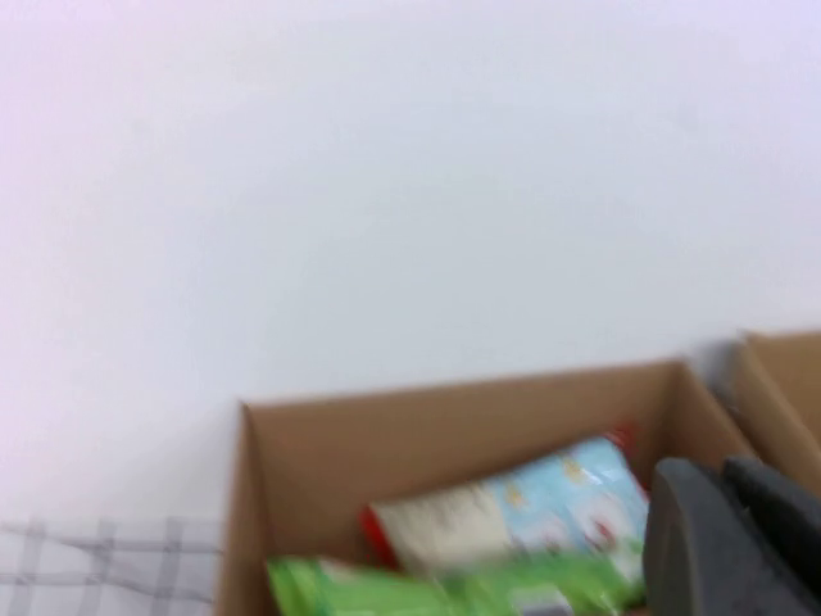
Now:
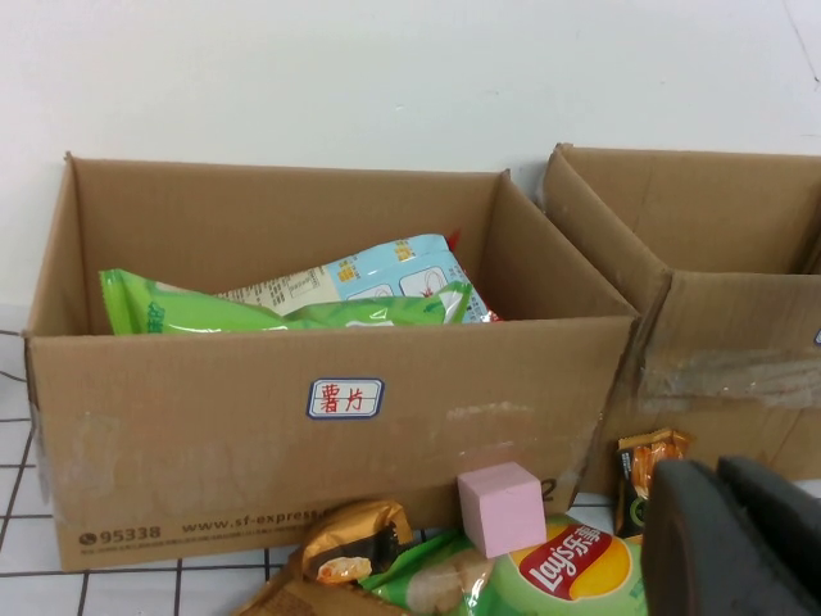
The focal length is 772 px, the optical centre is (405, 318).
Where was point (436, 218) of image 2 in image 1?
[606, 411]
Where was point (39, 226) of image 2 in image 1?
[220, 453]
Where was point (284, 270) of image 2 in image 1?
[446, 478]
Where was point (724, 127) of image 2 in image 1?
out of view
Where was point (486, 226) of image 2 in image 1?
[663, 411]
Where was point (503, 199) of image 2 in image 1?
[679, 387]
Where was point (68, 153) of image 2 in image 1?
[243, 404]
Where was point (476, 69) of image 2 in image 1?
[637, 266]
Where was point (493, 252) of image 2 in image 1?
[672, 439]
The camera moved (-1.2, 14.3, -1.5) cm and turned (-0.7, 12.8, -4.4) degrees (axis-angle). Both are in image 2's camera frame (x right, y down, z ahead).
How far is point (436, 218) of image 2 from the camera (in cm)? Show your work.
Match in image 1: (606, 411)
Lens distortion: small
Without the rotation = (606, 411) rotated by (0.7, -12.8, 4.4) degrees = (422, 407)
Disparity in y = 407 - 218 = 189 px
Pixels from centre = 407 - 318 = 89 px
Depth = (focal length * move down - pixels from centre * move ahead) / disparity = (772 * 14.3 - 89 * (-1.5)) / 189 = (11039.6 - (-133.5)) / 189 = 11173.1 / 189 = 59.1 cm
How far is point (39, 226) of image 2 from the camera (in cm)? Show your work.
Match in image 1: (220, 453)
Lens distortion: small
Without the rotation = (220, 453) rotated by (0.7, -12.8, 4.4) degrees = (14, 432)
Disparity in y = 432 - 226 = 206 px
Pixels from centre = 432 - 318 = 114 px
Depth = (focal length * move down - pixels from centre * move ahead) / disparity = (772 * 14.3 - 114 * (-1.5)) / 206 = (11039.6 - (-171)) / 206 = 11210.6 / 206 = 54.4 cm
